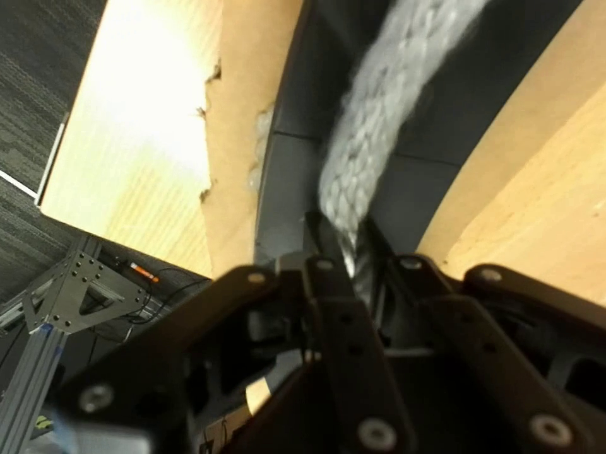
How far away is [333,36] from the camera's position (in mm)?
141

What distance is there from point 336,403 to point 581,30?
0.669 ft

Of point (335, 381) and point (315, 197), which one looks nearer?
point (335, 381)

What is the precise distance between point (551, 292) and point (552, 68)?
0.450 ft

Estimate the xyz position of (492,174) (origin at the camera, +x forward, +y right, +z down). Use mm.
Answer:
(251, 98, -28)

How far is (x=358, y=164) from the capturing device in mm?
150

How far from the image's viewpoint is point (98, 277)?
130.5cm

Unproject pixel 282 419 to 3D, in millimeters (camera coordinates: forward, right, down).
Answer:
(79, -4, 33)

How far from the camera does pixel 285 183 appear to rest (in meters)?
0.165

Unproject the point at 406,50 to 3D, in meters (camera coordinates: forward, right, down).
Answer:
(0.136, 0.029, -0.051)

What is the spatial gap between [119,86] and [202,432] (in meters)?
0.178

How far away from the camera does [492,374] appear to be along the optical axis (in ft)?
0.265

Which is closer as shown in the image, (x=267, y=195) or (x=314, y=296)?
(x=314, y=296)

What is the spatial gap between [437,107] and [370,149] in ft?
0.099

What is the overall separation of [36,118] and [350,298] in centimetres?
124.6

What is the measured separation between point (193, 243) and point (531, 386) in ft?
0.735

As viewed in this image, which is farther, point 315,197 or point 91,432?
point 315,197

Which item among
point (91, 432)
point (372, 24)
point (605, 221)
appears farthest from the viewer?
point (605, 221)

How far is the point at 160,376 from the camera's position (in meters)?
0.084

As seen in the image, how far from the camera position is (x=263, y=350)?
0.122 metres

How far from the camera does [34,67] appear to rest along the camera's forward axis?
1.034 m

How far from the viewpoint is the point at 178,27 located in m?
0.197

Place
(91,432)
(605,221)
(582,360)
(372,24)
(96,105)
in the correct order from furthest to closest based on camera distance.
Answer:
(605,221) > (96,105) > (372,24) > (582,360) > (91,432)
